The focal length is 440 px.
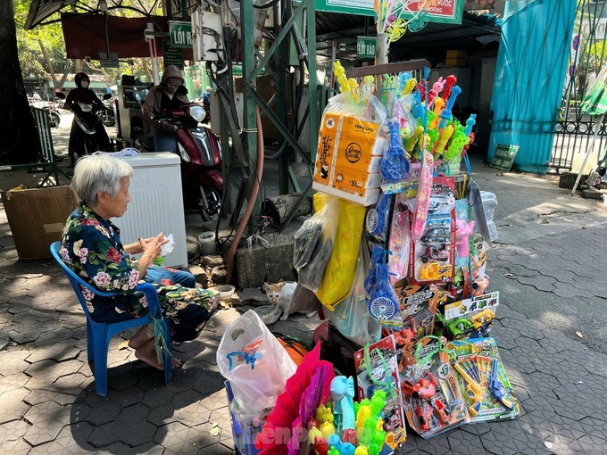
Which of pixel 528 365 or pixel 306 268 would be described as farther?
pixel 528 365

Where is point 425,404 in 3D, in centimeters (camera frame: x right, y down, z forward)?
(65, 95, 237)

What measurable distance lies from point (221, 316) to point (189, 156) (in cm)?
263

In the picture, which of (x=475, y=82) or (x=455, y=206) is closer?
(x=455, y=206)

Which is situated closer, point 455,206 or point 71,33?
point 455,206

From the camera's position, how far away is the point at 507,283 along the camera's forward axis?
4176 mm

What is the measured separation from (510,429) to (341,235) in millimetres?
1397

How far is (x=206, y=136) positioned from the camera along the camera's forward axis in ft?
18.7

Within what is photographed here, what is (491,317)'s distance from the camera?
268 centimetres

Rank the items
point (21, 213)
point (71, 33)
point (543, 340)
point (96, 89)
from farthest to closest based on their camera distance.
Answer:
point (96, 89), point (71, 33), point (21, 213), point (543, 340)

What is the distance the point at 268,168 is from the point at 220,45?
5429 millimetres

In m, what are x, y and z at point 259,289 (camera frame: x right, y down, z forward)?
(-0.39, 0.55, 3.94)

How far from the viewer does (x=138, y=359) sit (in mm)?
2836

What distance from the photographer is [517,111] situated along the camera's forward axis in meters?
8.94

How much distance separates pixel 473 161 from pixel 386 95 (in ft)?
30.7

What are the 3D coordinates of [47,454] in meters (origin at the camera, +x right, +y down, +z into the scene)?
(-1.25, 1.11, 2.16)

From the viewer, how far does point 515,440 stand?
2.30m

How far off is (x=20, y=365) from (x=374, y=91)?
9.13 ft

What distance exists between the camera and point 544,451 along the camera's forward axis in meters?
2.23

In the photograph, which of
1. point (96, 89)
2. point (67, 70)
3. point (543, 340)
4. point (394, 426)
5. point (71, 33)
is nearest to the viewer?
point (394, 426)

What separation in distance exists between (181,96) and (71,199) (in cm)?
244

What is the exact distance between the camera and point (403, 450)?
7.29ft

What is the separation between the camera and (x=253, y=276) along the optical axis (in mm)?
3941
